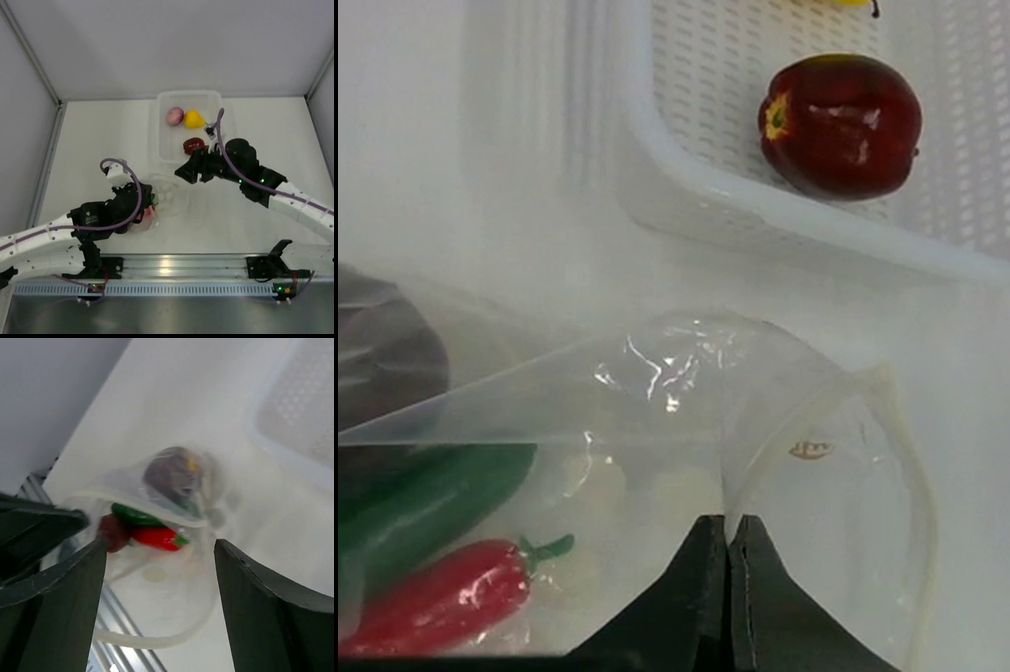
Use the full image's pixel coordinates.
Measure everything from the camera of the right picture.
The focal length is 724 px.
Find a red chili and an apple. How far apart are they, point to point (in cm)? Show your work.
Red chili: pixel (438, 599), depth ≈ 27.5 cm
Apple: pixel (841, 124), depth ≈ 36.9 cm
Offset across the image ≈ 28.0 cm
Depth offset = 36.9 - 27.5 = 9.4 cm
Distance = √(offset across the image² + depth offset²) = √(28.0² + 9.4²) = 29.5 cm
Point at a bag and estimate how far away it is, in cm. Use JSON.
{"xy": [678, 386], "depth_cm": 37.1}
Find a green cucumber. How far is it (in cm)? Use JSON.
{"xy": [355, 524], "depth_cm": 26.5}
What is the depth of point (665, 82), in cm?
39.7
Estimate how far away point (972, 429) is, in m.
0.470
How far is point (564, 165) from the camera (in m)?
0.364
